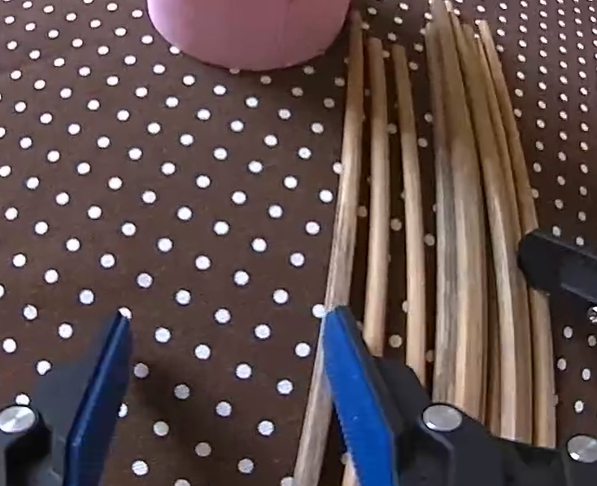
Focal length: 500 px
Operator: depth check: the dotted brown tablecloth at <27, 172> beyond pixel <445, 110>? (Y/N)
Robot: N
Operator: whether pixel <407, 434> is farther from the viewer than pixel <526, 282>
(Y/N)
Robot: N
Operator: Estimate the distance between the camera and pixel <390, 461>.
Robot: Around 0.075 m.
Operator: Guess how far pixel <445, 74> is from the lens.
Robot: Roughly 0.175 m from the viewpoint.
